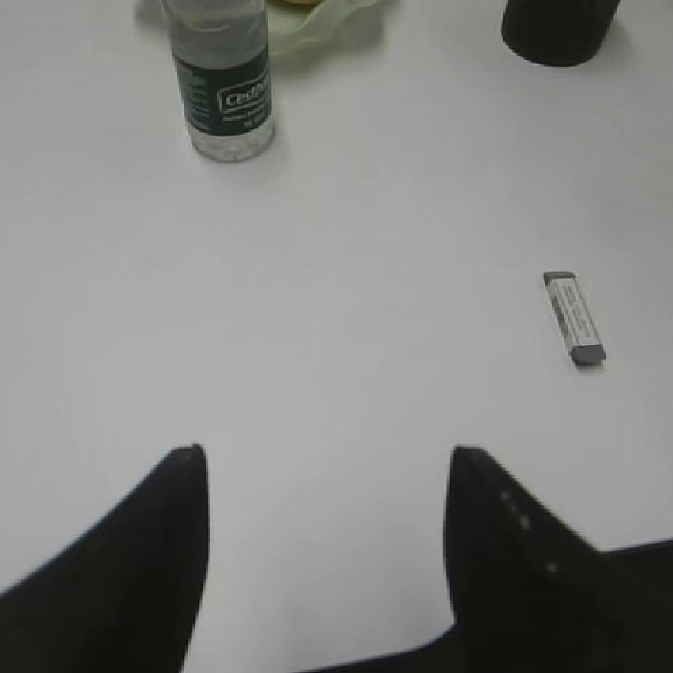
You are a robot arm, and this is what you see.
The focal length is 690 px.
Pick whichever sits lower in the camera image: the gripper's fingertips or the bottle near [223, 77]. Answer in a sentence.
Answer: The gripper's fingertips are lower in the camera image.
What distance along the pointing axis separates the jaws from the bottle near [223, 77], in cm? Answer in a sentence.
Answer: In the pointing direction, the distance still to close between the jaws and the bottle near [223, 77] is 33.0 cm.
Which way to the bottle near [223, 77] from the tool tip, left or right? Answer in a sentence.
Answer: Measured against the claw, the bottle near [223, 77] lies left.
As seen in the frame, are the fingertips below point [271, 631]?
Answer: No.
